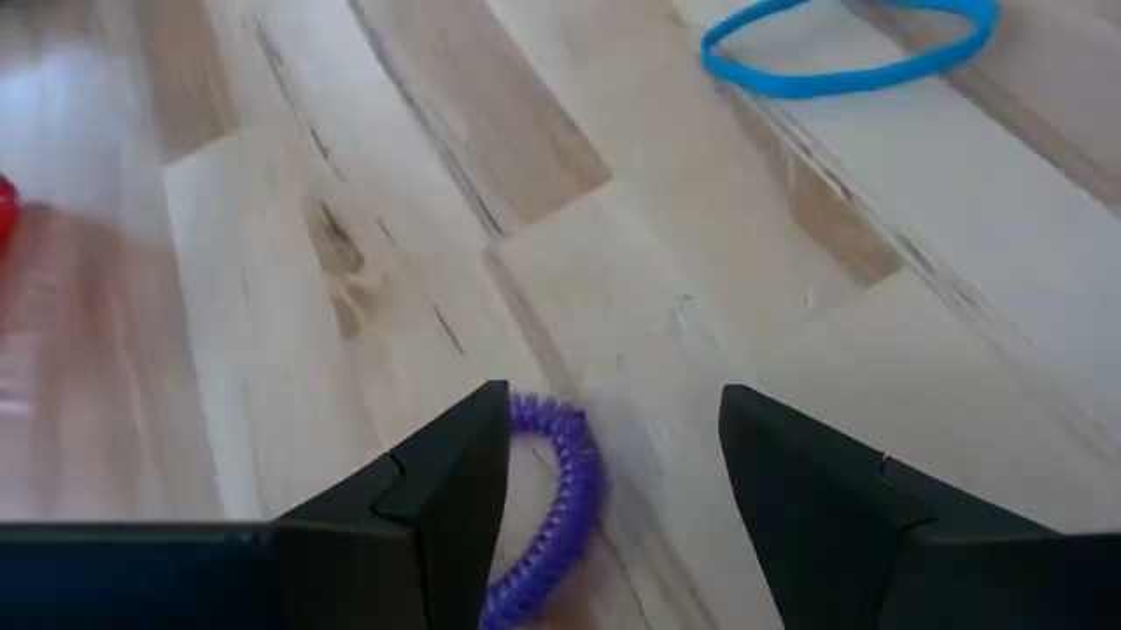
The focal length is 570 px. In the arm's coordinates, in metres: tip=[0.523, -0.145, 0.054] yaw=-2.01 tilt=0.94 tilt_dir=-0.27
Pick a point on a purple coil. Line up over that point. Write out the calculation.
Purple coil: pixel (543, 417)
Spot straight below the gripper: (631, 455)
Gap right in the image ≈ -0.019 m
Gap up in the image ≈ 0.008 m
Image right, in the arm's axes = (cos(yaw), sin(yaw)) = (cos(-2.01), sin(-2.01)) = (-0.425, -0.905)
Image up, in the arm's axes = (-sin(yaw), cos(yaw)) = (0.905, -0.425)
Move = gap right × image right + gap up × image up = -0.019 × (-0.425, -0.905) + 0.008 × (0.905, -0.425) = (0.015, 0.014) m
New position = tip + move = (0.523, -0.145) + (0.015, 0.014) = (0.538, -0.131) m
Distance to move = √(0.015² + 0.014²) = 0.021 m
Lined up to begin with (within 0.02 m)? 0.021 ≥ 0.02, so no
